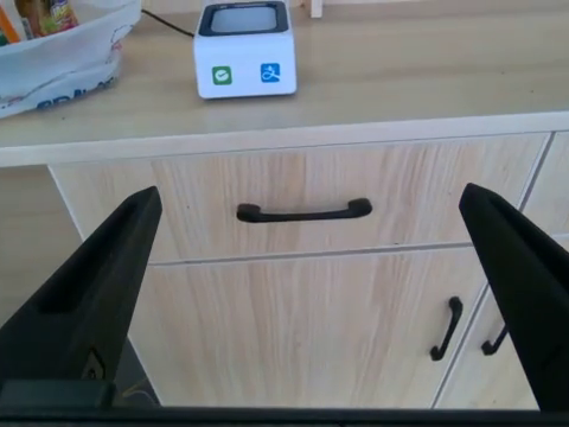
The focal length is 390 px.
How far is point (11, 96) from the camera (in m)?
0.354
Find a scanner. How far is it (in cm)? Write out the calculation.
Pixel: (245, 50)
Edges: (193, 50), (294, 46)
Apparent size = sqrt((294 - 193)**2 + (50 - 46)**2) = 101 px
Actual size ~ 9.2 cm
Depth = focal length * actual size / apparent size = 390 * 9.2 / 101 = 35.5 cm
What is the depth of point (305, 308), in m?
0.503
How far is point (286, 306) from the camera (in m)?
0.497
